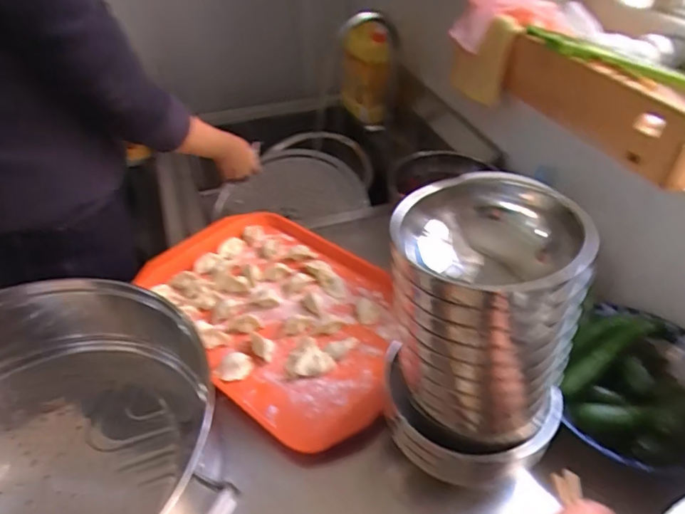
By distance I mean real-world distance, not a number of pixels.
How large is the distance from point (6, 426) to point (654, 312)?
0.81m

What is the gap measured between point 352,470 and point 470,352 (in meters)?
0.27

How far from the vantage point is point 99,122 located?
0.68 metres

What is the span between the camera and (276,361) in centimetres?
66.3

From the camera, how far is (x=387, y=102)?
1.22m

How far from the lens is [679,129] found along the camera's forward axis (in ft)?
1.78

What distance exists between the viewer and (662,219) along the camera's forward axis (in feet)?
1.97

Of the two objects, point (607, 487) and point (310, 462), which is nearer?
point (607, 487)

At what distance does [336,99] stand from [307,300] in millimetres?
816

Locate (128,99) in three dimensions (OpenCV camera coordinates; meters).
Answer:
(-0.280, -0.207, 0.655)

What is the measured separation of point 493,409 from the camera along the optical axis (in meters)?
0.42

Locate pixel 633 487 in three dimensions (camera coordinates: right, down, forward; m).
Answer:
(0.281, 0.222, 0.483)

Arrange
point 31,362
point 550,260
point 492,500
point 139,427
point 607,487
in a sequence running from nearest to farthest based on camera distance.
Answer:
point 550,260
point 607,487
point 492,500
point 139,427
point 31,362

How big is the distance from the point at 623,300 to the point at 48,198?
2.522ft

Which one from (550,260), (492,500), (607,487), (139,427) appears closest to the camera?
(550,260)

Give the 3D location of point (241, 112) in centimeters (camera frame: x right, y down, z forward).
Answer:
(-25.7, -36.5, 126.7)

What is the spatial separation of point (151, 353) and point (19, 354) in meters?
0.17

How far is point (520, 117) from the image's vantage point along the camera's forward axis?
0.86m

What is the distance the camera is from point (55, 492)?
539 mm

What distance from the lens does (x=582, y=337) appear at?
588mm

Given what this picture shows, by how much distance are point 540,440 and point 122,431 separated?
0.47 metres

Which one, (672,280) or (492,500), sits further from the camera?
(672,280)

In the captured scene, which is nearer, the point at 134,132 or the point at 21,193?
the point at 21,193
